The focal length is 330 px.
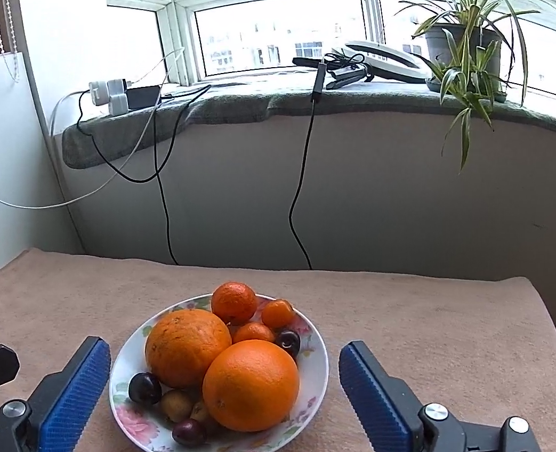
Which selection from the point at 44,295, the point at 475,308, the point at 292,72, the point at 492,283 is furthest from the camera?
the point at 292,72

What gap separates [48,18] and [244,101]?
1.655ft

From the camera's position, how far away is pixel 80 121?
1.752 feet

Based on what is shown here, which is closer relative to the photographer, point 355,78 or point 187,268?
point 187,268

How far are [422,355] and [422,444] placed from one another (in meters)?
0.231

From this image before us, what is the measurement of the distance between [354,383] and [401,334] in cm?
22.0

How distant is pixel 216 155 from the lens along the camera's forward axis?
484 mm

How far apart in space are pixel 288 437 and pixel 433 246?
40.4 centimetres

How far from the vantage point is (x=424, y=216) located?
468 mm

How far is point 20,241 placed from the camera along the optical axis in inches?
18.85

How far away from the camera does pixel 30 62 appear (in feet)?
1.484

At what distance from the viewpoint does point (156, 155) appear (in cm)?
49.9

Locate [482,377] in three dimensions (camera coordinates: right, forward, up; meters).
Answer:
(0.190, 0.230, -0.126)

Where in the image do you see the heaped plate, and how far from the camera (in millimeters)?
[314, 387], 217 millimeters

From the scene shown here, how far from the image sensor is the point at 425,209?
1.519ft

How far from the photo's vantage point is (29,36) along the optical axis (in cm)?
43.3

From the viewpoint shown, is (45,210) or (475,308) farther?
(45,210)

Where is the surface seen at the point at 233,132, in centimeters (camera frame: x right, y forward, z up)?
(-6.1, 46.5, 13.7)
